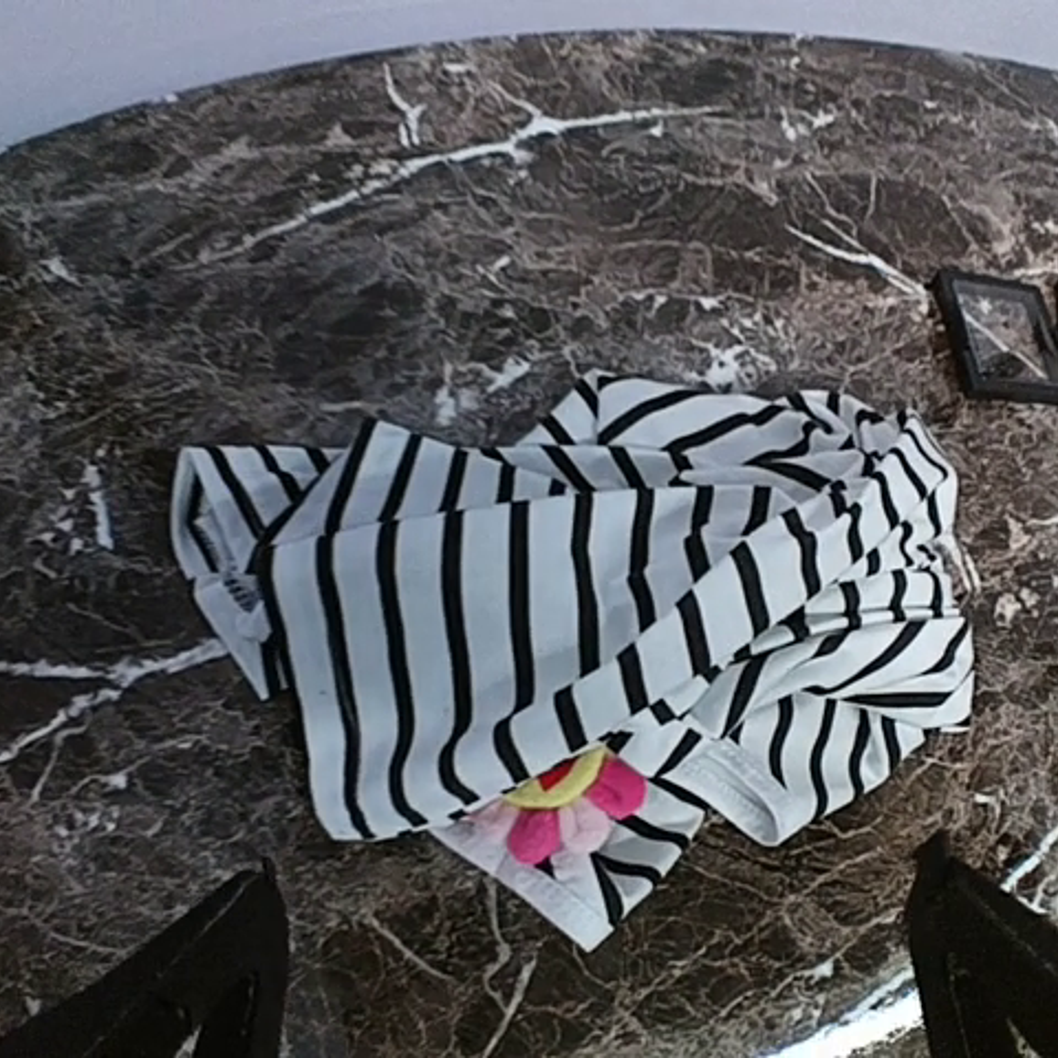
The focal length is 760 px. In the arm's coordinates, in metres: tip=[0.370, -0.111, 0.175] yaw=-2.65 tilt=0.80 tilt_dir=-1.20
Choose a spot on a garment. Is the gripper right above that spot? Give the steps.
Garment: pixel (697, 583)
Where the gripper would land: (533, 859)
Gap right in the picture ≈ 0.043 m
Gap up in the picture ≈ 0.077 m
Picture right, in the arm's axes = (cos(yaw), sin(yaw)) = (cos(-2.65), sin(-2.65)) = (-0.882, -0.472)
Picture up, in the arm's axes = (-sin(yaw), cos(yaw)) = (0.472, -0.882)
Move = gap right × picture right + gap up × picture up = 0.043 × (-0.882, -0.472) + 0.077 × (0.472, -0.882) = (-0.002, -0.088) m
Target = tip + move = (0.370, -0.111) + (-0.002, -0.088) = (0.368, -0.199) m
Length of the move = √((-0.002)² + (-0.088)²) = 0.088 m
Lined up (within 0.02 m)? 0.088 ≥ 0.02, so no
